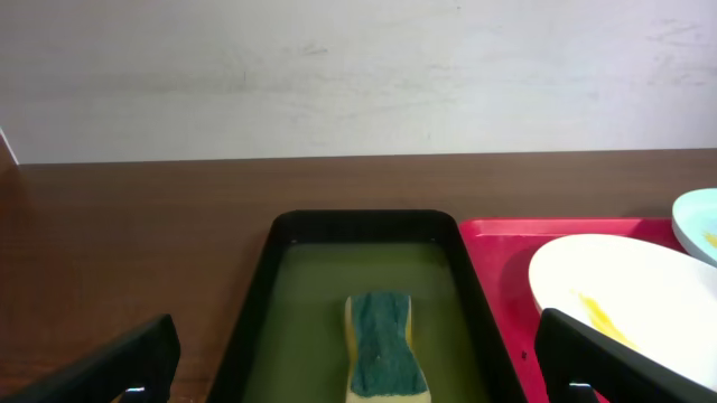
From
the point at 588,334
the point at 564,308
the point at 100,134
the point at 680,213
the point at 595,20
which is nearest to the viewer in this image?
the point at 588,334

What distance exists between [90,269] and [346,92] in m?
0.408

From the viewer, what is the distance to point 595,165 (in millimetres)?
585

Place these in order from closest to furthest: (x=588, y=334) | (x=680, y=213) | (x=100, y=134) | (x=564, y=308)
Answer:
(x=588, y=334)
(x=564, y=308)
(x=680, y=213)
(x=100, y=134)

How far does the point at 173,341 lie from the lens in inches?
3.67

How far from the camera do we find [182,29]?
0.519 metres

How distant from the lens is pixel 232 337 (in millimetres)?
245

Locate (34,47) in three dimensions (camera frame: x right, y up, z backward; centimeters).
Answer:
(-47.4, 22.5, -52.4)

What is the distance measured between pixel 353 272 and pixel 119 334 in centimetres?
20.7

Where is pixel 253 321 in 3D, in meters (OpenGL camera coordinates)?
(-0.083, -0.094, -0.284)

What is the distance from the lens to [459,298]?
0.328 m

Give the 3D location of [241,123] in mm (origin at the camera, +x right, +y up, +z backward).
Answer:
(-194, 128, -593)

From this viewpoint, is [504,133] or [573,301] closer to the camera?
[573,301]

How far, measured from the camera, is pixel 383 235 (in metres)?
0.399

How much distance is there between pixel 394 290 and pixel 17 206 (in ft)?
1.702

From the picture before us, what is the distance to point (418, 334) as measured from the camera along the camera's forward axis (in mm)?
295

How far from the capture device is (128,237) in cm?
41.8

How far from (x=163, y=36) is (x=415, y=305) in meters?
0.512

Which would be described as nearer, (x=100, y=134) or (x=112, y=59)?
(x=112, y=59)

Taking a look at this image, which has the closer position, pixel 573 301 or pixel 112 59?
pixel 573 301

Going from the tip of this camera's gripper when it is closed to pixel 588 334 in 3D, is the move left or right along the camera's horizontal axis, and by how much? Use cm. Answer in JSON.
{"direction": "right", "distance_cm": 5.0}

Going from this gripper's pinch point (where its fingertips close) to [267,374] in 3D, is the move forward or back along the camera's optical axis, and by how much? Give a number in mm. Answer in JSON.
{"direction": "forward", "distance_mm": 169}

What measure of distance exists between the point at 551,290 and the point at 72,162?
0.734 metres

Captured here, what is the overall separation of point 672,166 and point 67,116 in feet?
3.209

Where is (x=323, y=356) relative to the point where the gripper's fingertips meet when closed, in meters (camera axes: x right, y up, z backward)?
(-0.027, -0.084, -0.182)

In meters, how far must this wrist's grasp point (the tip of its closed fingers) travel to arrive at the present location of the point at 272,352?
0.214

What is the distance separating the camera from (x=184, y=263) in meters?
0.378
